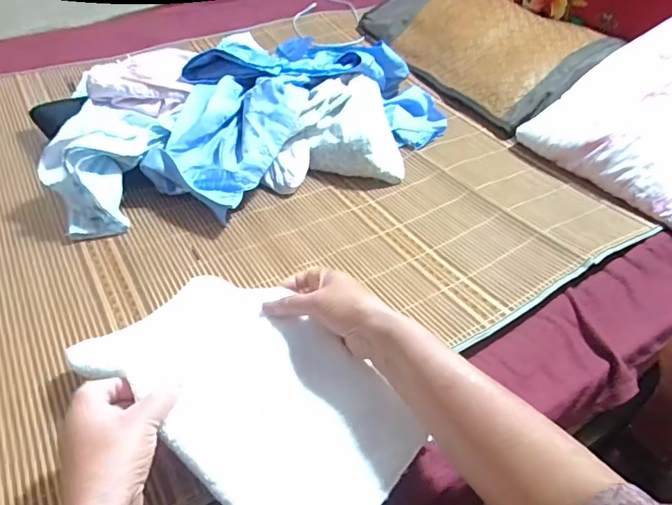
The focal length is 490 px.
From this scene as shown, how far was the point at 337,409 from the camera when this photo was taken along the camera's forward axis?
451mm

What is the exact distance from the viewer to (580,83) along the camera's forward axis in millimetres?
857

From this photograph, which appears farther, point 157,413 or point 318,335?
point 318,335

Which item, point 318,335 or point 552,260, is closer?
point 318,335

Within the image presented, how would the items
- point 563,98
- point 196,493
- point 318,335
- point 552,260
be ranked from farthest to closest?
point 563,98, point 552,260, point 318,335, point 196,493

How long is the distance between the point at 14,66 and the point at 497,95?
1.112 meters

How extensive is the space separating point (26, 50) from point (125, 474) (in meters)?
1.260

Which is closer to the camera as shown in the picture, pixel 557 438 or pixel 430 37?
pixel 557 438

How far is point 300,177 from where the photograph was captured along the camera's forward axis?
78.2 centimetres

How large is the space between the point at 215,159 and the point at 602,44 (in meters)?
0.766

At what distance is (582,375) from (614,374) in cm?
4.3

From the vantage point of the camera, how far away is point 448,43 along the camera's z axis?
107.4cm

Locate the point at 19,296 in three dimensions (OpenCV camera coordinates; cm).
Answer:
(-37.7, 5.4, 61.0)

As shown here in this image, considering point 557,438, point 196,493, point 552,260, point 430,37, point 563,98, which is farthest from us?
point 430,37

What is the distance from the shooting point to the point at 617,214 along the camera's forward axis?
70.0 centimetres

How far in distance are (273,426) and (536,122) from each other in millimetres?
692

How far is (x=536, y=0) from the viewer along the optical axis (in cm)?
115.3

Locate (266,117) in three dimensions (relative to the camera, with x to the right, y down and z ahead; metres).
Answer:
(-0.104, -0.205, 0.762)

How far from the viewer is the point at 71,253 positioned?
66.1 centimetres

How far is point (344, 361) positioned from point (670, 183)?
0.541 meters

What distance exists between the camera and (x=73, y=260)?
65.0 cm

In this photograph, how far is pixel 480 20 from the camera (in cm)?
106.8

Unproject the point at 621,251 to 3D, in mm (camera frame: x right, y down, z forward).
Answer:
(389, -2, 639)
